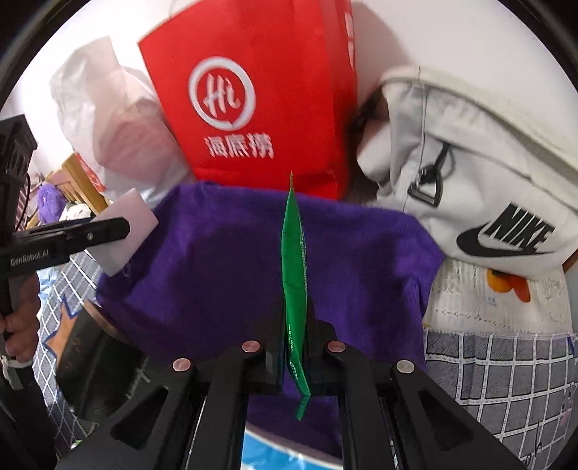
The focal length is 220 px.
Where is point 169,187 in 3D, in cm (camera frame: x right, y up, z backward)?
(-19.9, 9.4, -31.0)

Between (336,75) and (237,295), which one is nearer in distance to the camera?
(336,75)

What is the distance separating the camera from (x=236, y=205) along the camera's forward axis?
270 millimetres

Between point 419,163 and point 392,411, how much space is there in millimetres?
196

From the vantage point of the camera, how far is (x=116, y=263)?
0.147m

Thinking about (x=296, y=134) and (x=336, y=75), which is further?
(x=296, y=134)

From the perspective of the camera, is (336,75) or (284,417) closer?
(284,417)

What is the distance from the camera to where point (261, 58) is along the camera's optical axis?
0.457 ft

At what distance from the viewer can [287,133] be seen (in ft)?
0.644

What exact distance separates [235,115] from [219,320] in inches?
8.14

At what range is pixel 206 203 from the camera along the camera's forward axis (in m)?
0.283

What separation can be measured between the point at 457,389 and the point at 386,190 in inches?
8.50

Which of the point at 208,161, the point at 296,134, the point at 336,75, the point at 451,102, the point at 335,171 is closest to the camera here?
the point at 451,102

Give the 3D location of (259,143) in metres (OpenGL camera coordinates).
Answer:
(-0.035, 0.108, -0.216)

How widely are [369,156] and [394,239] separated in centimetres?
8.9

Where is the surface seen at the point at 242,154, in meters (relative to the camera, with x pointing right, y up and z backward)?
(-0.058, 0.105, -0.236)

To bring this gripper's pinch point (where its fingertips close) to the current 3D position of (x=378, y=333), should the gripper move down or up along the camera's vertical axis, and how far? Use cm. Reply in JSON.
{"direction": "down", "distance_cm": 3.5}

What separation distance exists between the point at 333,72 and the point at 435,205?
148 mm

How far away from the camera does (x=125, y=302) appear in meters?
0.218

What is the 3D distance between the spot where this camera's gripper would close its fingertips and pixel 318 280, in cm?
8.6

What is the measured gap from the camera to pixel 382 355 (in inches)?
5.82

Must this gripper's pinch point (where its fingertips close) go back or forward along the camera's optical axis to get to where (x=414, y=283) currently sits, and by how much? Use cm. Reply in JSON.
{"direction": "forward", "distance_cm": 3.2}

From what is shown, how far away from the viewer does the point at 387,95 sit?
0.152 meters

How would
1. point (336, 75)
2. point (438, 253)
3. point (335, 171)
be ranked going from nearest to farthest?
point (336, 75), point (438, 253), point (335, 171)

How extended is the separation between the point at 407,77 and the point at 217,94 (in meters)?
0.181

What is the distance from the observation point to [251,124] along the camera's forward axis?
20.0 centimetres

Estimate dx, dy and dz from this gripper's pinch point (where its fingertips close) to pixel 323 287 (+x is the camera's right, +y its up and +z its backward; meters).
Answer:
(0.028, -0.002, -0.077)
